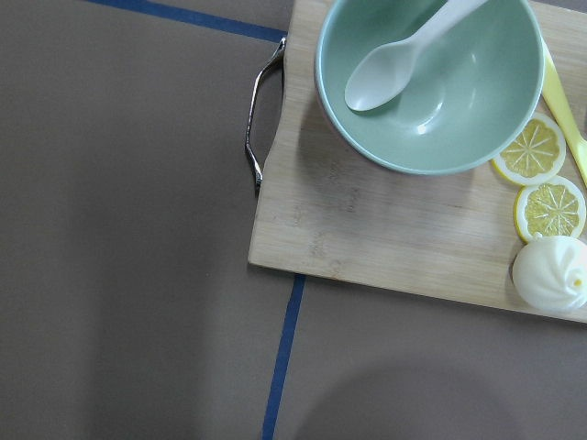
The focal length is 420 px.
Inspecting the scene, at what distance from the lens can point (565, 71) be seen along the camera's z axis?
32.7 cm

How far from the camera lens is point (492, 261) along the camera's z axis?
1.082 feet

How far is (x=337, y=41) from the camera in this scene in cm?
27.0

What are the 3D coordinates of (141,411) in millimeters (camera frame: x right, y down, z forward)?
(-120, 151, 331)

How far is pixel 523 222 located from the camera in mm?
328

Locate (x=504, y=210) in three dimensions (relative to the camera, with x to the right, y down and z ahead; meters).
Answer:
(0.163, -0.006, 0.329)

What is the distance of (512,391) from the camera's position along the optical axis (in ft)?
1.127

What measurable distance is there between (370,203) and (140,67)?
204mm

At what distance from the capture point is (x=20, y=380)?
0.326m

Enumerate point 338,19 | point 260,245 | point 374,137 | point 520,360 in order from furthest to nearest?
1. point 520,360
2. point 260,245
3. point 374,137
4. point 338,19

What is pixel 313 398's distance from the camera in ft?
1.105

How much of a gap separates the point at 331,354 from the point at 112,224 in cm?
19.9

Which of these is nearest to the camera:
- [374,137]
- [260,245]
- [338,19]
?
[338,19]

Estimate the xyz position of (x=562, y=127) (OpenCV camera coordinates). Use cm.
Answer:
(20.8, -7.1, 32.8)

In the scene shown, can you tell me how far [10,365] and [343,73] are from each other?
0.331m

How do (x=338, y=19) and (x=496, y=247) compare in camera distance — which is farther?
(x=496, y=247)

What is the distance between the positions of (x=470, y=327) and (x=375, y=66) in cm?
21.5

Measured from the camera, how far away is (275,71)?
0.327 meters

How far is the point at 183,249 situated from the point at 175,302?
42 millimetres

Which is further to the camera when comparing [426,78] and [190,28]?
[190,28]

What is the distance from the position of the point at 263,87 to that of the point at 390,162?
128 millimetres

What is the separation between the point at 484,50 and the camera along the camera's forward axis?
0.924 ft

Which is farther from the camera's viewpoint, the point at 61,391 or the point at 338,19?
the point at 61,391
